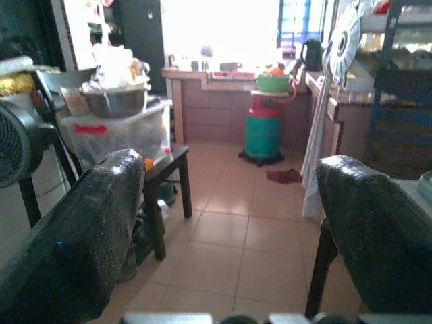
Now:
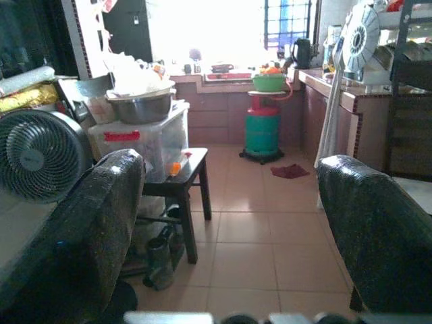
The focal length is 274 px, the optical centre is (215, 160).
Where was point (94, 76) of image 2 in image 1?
[79, 68]
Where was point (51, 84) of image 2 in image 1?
[29, 74]
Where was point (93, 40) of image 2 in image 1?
[82, 33]
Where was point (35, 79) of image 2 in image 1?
[10, 69]
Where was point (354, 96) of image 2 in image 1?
[336, 103]
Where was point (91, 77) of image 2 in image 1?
[77, 69]
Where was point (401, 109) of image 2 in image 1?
[381, 119]
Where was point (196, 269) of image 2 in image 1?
[161, 266]
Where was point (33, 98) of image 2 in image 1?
[5, 87]
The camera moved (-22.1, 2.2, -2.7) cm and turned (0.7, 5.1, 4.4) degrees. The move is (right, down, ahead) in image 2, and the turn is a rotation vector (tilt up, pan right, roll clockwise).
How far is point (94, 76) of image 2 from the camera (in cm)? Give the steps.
In image 1: (79, 68)
Lens distortion: small
With the camera's turn undone = (79, 68) rotated by (-0.7, -5.1, -4.4) degrees = (41, 79)
Parallax in x = 41 - 94 = -53 px
Pixels from centre = 41 - 215 = -174 px
Depth = (focal length * move right - pixels from centre * move ahead) / parallax = (274 * (-22.1) - (-174) * (-2.7)) / (-53) = (-6055.4 - 469.8) / (-53) = -6525.2 / (-53) = 123.1 cm
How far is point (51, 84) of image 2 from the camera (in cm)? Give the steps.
In image 1: (29, 74)
Lens distortion: small
With the camera's turn undone = (29, 74) rotated by (-0.7, -5.1, -4.4) degrees = (-15, 88)
Parallax in x = -15 - 51 = -66 px
Pixels from centre = -15 - 215 = -230 px
Depth = (focal length * move right - pixels from centre * move ahead) / parallax = (274 * (-22.1) - (-230) * (-2.7)) / (-66) = (-6055.4 - 621) / (-66) = -6676.4 / (-66) = 101.2 cm
